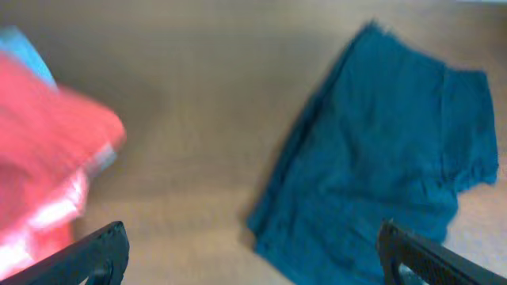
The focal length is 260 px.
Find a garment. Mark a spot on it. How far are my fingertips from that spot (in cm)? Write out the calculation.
Where the fingertips would meet: at (252, 234), depth ≈ 9.5 cm
Garment: at (390, 149), depth ≈ 41.6 cm
Forward = object depth - fingertip depth = 41.6 - 9.5 = 32.1 cm
Right of the fingertips ≈ 22.1 cm
Down from the fingertips ≈ -2.4 cm
Total distance = √(forward² + right² + down²) = √(32.1² + 22.1² + (-2.4)²) = 39.0 cm
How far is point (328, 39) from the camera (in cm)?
49.4
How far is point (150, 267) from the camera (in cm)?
28.2
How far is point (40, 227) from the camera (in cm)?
24.5
